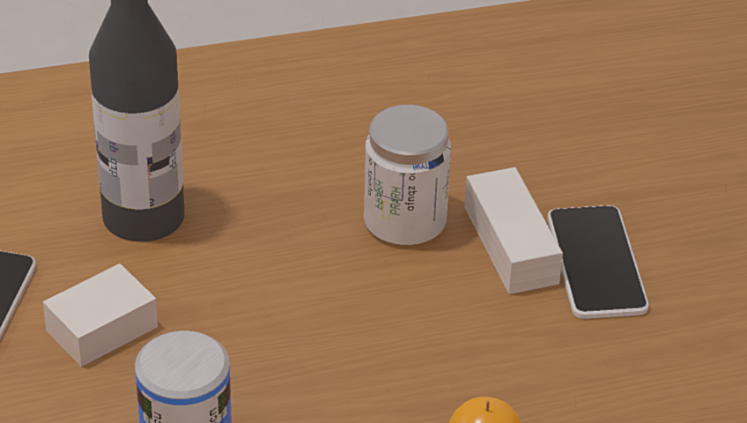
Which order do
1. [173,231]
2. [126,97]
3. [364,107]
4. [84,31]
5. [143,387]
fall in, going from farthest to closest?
1. [84,31]
2. [364,107]
3. [173,231]
4. [126,97]
5. [143,387]

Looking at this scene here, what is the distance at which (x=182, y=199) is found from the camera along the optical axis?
190.5 cm

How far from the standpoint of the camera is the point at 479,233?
190.9 centimetres

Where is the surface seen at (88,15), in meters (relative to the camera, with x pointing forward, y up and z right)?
(3.211, 0.302, -0.440)

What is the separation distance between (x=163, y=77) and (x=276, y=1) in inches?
58.25

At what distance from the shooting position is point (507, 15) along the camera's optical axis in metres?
2.170

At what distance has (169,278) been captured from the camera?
186.1 centimetres

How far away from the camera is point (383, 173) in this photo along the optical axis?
1.845 metres

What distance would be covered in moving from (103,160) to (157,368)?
0.952 feet

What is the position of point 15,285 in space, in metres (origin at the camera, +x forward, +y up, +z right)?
(1.838, -0.065, -0.316)

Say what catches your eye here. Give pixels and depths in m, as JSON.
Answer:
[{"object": "jar", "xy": [407, 174], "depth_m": 1.837}]

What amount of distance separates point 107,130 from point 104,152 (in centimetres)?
2.9

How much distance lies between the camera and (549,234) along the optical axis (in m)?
1.857

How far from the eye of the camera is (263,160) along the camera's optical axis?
1.986 metres

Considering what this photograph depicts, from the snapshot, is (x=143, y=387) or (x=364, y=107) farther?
(x=364, y=107)

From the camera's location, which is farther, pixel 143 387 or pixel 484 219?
pixel 484 219

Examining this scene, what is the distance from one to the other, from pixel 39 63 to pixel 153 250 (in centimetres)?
129.3

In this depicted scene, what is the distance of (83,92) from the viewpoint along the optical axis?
2057mm
